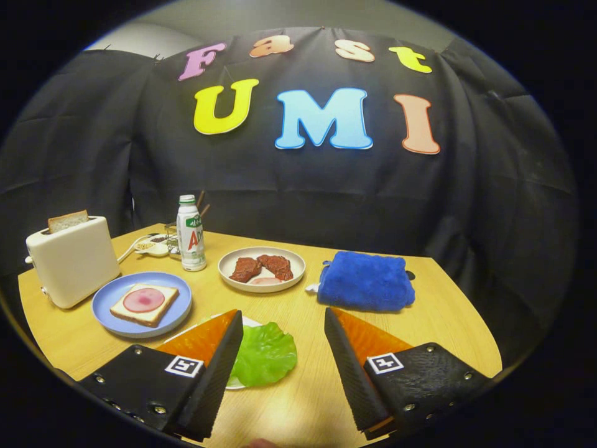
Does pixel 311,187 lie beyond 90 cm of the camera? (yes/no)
no
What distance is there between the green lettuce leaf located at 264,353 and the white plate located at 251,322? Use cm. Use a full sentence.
The white plate located at 251,322 lies at a distance from the green lettuce leaf located at 264,353 of about 8.4 cm.
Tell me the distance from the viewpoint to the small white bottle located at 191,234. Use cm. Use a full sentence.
The small white bottle located at 191,234 lies at roughly 41.3 cm from the camera.
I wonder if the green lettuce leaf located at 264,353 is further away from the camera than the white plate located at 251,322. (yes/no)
no
